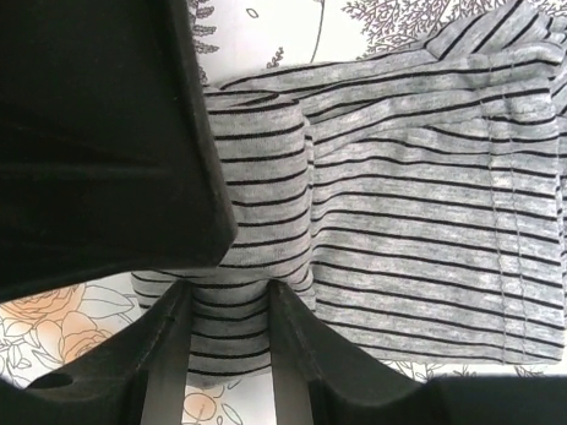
[request] What is the fingertip distance to the striped cloth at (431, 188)?
[reply] 6.9 cm
